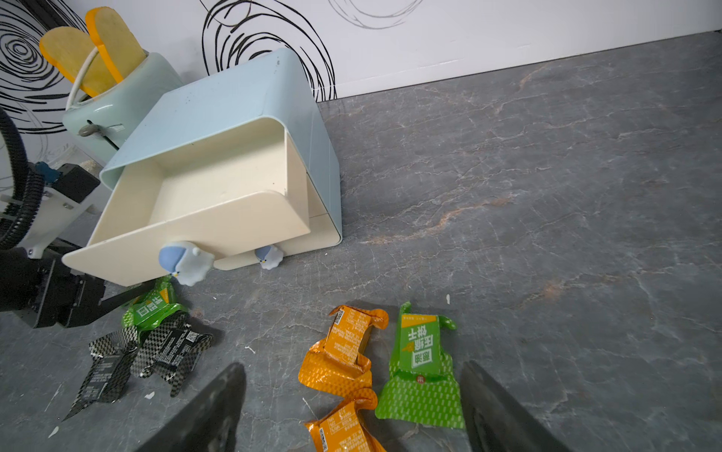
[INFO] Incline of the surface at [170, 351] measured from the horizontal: 2°
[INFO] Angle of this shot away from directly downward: 40°
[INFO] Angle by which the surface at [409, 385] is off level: 10°
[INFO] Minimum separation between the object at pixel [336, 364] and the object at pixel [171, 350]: 0.115 m
